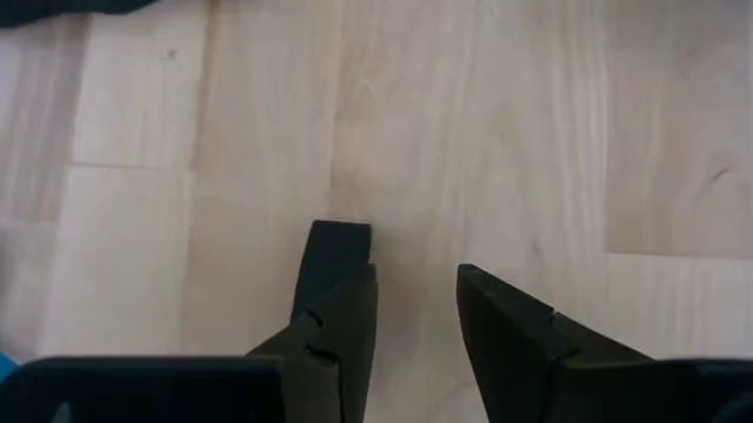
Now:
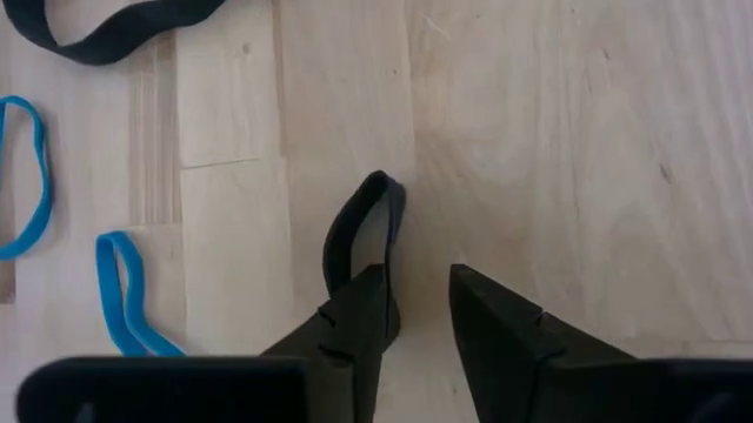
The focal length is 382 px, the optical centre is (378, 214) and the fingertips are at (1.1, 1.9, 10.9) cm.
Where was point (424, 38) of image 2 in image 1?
[353, 88]
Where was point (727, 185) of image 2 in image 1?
[578, 263]
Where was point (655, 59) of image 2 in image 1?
[538, 151]
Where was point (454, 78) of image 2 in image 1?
[374, 129]
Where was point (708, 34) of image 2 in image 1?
[576, 141]
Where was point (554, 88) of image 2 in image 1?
[458, 157]
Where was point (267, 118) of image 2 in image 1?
[182, 129]
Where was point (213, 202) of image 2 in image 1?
[102, 206]
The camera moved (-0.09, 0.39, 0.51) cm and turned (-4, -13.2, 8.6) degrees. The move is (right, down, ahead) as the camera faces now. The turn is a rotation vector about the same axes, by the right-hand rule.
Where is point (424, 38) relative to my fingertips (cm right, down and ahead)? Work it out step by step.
In image 1: (353, 88)
Lens distortion: small
Without the rotation = (353, 88) rotated by (4, 13.2, -8.6) degrees = (420, 55)
Parallax in y = 55 - 38 = 17 px
Pixels from centre = 55 - 214 = -159 px
Depth = (focal length · move down - pixels from centre · move ahead) / parallax = (382 · 0.39 - (-159) · 0.51) / 17 = (148.98 - (-81.09)) / 17 = 230.07 / 17 = 13.5 cm
Right of the camera = (x - centre x) · depth / focal length = (424 - 378) · 13.5 / 382 = 1.6 cm
Down from the camera = (y - centre y) · depth / focal length = (38 - 214) · 13.5 / 382 = -6.2 cm
From the fingertips = (right, down, depth) - fingertips = (1.6, -6.2, 13.5) - (1.1, 1.9, 10.9) = (0.5, -8.1, 2.6) cm
Is that point where the fingertips would close? no
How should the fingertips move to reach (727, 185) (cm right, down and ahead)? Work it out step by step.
In image 1: (578, 263)
Lens distortion: small, but the point shifts too little to triangulate reliably
Depth by eye ≈ 10.2 cm
Right of the camera = (x - centre x) · depth / focal length = (727 - 378) · 10.2 / 382 = 9.3 cm
Down from the camera = (y - centre y) · depth / focal length = (185 - 214) · 10.2 / 382 = -0.8 cm
From the fingertips = (right, down, depth) - fingertips = (9.3, -0.8, 10.2) - (1.1, 1.9, 10.9) = (8.2, -2.7, -0.7) cm
Is that point where the fingertips would close? no
